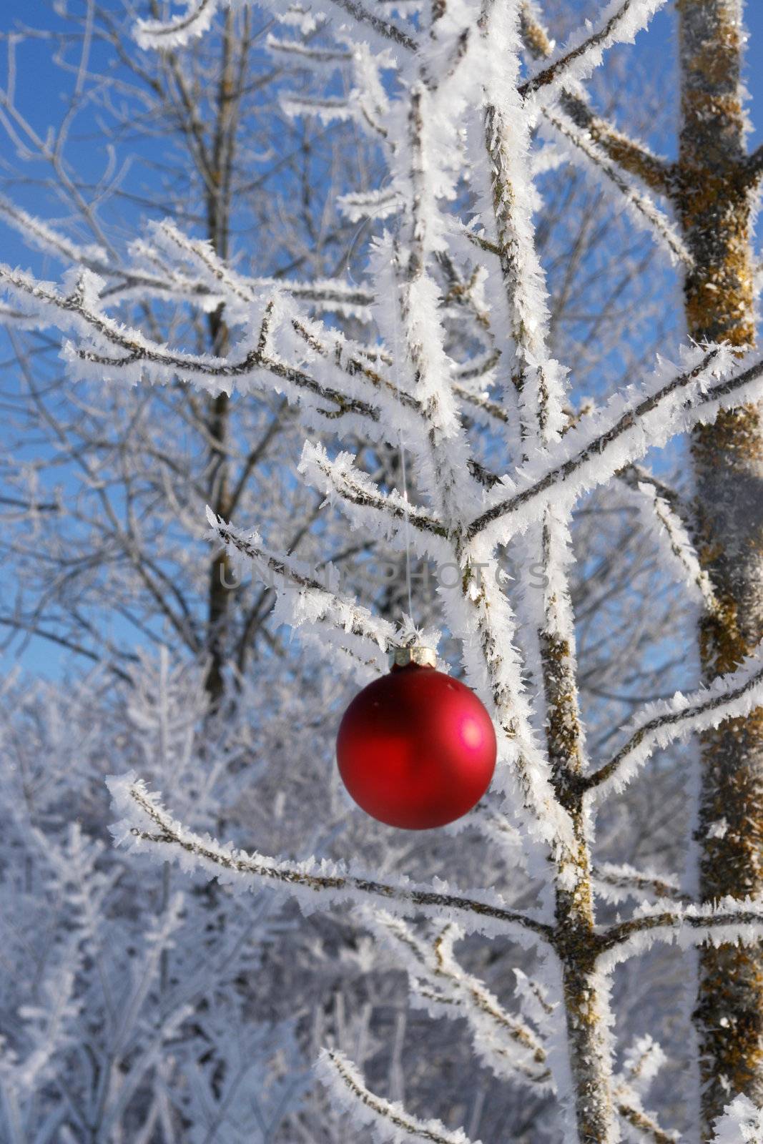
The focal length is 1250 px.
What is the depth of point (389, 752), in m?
0.46
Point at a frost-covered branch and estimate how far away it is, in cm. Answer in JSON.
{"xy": [297, 876], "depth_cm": 51.7}
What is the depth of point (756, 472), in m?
0.66
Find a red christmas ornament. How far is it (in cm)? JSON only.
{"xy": [417, 746], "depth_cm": 45.5}
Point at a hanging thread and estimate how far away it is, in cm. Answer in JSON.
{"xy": [407, 529], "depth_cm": 47.1}
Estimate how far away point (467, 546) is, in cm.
46.8
